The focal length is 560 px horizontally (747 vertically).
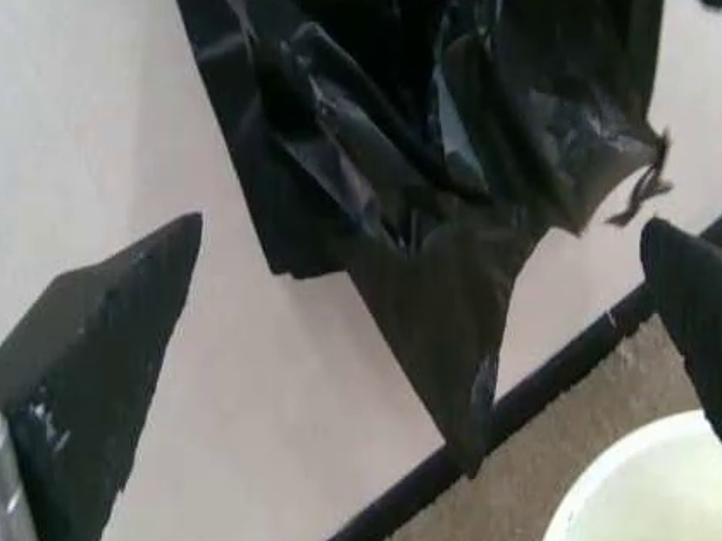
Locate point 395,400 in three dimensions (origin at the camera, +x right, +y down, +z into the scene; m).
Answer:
(0.039, 0.102, 0.593)

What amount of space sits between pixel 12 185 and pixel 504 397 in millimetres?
533

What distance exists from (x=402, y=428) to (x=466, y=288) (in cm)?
24.1

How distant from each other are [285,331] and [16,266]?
0.207 m

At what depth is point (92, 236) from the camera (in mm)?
389

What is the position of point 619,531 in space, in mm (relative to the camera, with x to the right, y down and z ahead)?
(178, 134, 380)

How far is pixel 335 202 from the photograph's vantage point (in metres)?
0.364

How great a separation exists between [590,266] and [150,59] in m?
0.509

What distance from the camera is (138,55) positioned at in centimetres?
35.5

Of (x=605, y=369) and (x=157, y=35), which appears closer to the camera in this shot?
(x=157, y=35)

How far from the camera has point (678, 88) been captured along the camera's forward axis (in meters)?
0.591

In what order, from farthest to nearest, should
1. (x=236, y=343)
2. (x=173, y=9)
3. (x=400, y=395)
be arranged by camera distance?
(x=400, y=395)
(x=236, y=343)
(x=173, y=9)

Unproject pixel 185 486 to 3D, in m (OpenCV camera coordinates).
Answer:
(-0.158, 0.147, 0.516)

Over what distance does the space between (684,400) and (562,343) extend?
0.147 meters

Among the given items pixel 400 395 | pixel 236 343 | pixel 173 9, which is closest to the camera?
pixel 173 9

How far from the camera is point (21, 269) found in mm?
378

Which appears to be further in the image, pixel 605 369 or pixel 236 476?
pixel 605 369

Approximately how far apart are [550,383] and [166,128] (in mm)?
518

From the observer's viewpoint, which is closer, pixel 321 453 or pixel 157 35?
pixel 157 35

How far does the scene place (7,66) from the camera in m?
0.328

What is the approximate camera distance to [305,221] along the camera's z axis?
14.94 inches

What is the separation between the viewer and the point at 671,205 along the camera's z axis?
0.667 metres

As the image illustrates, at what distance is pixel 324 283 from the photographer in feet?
1.612
